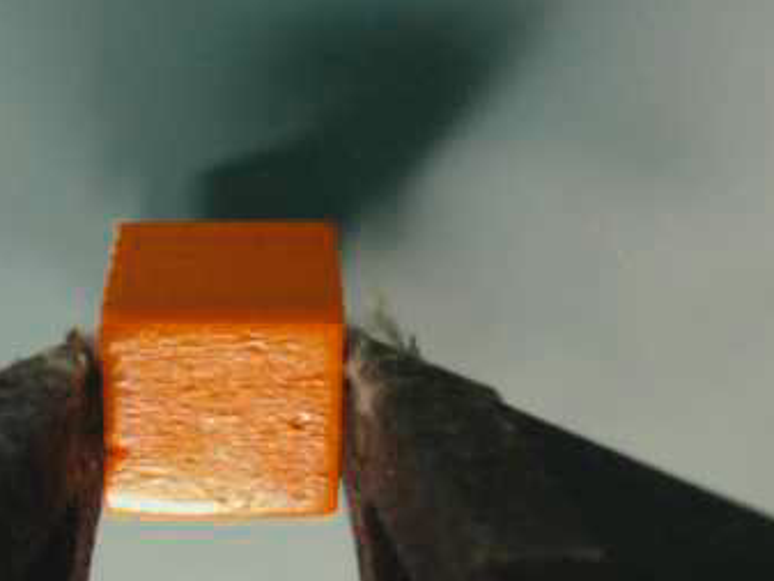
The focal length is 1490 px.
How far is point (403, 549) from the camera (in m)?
0.115
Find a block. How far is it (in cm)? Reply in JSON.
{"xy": [221, 368], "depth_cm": 13.9}
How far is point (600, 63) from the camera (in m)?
0.178
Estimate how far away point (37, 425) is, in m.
0.120
